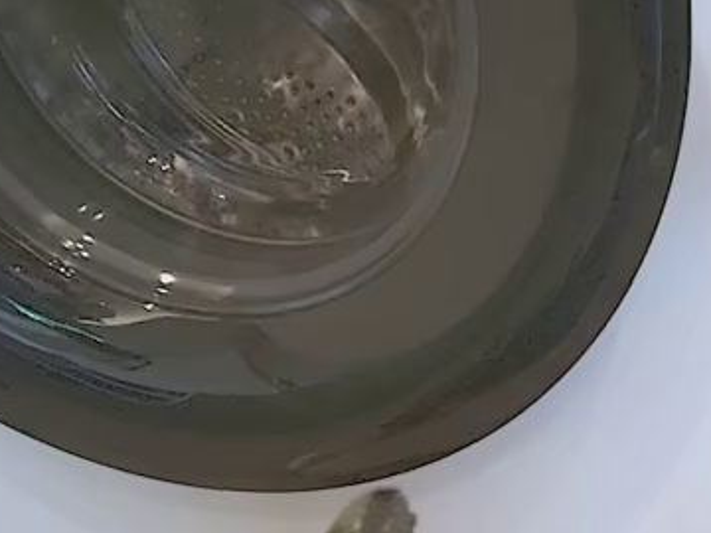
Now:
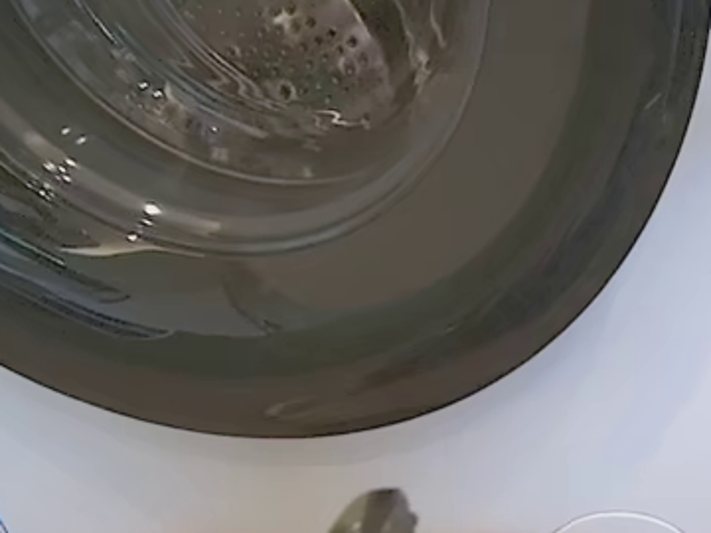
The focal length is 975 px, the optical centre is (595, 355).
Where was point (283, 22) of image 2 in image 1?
[283, 86]
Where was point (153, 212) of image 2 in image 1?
[167, 280]
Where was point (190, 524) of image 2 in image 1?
out of view
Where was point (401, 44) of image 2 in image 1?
[399, 102]
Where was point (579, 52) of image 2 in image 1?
[566, 104]
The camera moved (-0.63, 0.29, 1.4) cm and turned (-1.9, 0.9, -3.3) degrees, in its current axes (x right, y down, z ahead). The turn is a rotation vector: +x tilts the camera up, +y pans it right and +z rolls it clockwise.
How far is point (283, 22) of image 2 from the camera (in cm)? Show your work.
Match in image 1: (283, 86)
Lens distortion: small
With the camera's turn undone = (283, 86) rotated by (1.9, -0.9, 3.3) degrees = (280, 31)
Disparity in y = 31 - 22 = 9 px, too small to triangulate
Depth by eye ≈ 46.6 cm
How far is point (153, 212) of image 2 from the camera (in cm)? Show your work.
Match in image 1: (167, 280)
Lens distortion: small
With the camera's turn undone = (167, 280) rotated by (1.9, -0.9, 3.3) degrees = (153, 221)
Disparity in y = 221 - 212 = 9 px, too small to triangulate
Depth by eye ≈ 51.7 cm
